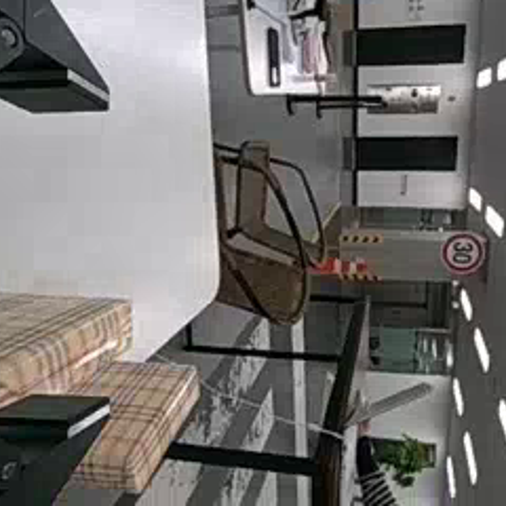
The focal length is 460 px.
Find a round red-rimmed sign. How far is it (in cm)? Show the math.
Location: (464, 245)
Edge pixels: (464, 232), (464, 275)
Size in the image = 275 - 232 = 43 px
Physical size ≈ 45.8 cm
Distance from the camera = focal length · physical size / size in the image = 460 · 45.8 / 43 = 490.0 cm
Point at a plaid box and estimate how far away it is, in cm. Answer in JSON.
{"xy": [24, 342], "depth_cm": 21.1}
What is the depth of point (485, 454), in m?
7.171
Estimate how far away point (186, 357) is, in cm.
242.5
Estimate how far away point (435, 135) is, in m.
10.022
